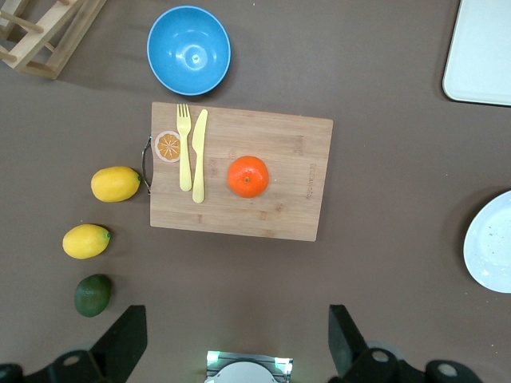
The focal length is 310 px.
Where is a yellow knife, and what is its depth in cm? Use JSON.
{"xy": [200, 132], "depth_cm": 56.5}
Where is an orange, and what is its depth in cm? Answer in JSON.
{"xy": [247, 175], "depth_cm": 52.9}
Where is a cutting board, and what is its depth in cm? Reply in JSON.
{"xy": [291, 144], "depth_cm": 57.4}
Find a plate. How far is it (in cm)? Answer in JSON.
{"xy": [487, 247], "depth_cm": 63.2}
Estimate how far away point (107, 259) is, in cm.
63.8
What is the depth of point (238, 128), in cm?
56.7
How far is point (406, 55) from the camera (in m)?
0.55
